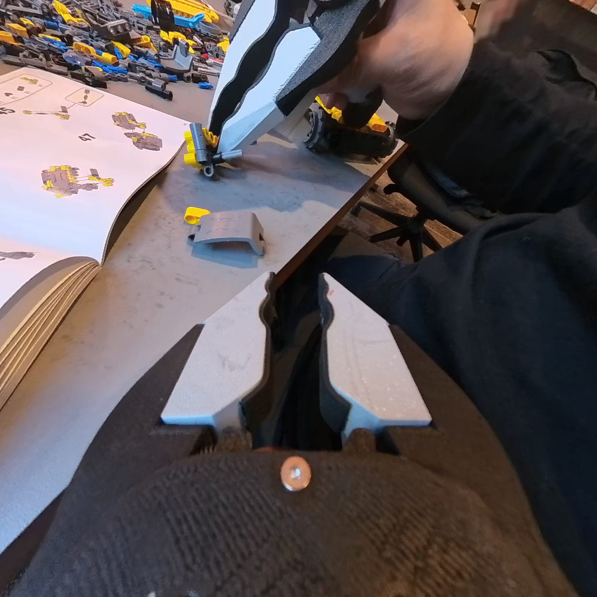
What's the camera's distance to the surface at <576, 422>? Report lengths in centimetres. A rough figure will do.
8 centimetres.
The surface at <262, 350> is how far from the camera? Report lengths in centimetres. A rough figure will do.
Roughly 8 centimetres.
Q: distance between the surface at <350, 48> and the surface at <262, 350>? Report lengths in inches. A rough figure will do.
I get 7 inches.
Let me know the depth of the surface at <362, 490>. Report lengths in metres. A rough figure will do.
Approximately 0.05 metres.
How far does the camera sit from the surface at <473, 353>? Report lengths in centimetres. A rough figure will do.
11 centimetres from the camera.
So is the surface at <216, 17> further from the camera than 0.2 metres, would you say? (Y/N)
Y
